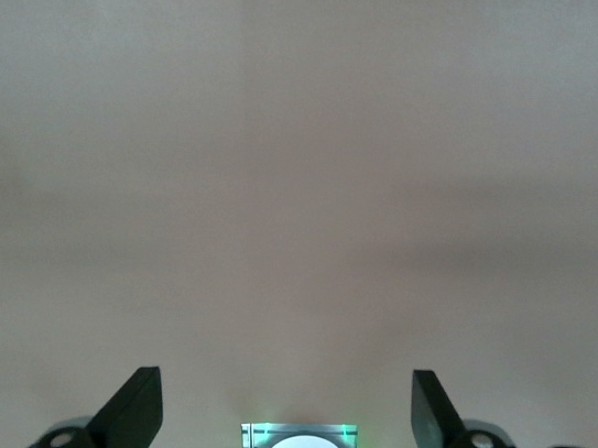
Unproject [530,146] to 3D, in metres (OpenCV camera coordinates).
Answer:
(0.311, -0.104, 0.555)

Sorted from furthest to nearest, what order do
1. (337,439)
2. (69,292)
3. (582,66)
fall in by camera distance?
(337,439)
(69,292)
(582,66)

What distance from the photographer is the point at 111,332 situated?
666 millimetres

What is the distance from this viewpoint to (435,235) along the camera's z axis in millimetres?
598

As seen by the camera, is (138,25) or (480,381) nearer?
(138,25)

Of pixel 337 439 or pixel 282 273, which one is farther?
pixel 337 439

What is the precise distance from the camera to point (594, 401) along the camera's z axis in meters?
0.677

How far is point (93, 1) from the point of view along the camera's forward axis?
522 mm

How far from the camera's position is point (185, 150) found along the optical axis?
1.883ft

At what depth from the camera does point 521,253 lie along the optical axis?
602 millimetres

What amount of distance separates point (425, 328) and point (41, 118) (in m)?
0.614

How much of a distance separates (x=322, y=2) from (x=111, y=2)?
0.833ft

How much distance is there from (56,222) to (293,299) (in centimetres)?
35.3

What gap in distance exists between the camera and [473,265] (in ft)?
2.002

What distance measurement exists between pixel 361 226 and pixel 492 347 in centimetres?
29.3

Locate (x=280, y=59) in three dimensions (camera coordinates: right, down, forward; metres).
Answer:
(-0.023, -0.205, 0.533)

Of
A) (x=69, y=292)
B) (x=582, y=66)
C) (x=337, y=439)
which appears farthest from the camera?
(x=337, y=439)

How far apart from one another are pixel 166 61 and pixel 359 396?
573 millimetres

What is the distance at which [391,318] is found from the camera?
2.107ft

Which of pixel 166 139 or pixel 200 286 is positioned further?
pixel 200 286

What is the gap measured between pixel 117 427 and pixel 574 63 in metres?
0.624

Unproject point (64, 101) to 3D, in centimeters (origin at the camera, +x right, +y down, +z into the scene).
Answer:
(-30.2, -15.8, 56.1)

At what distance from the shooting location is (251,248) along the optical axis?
0.614 metres
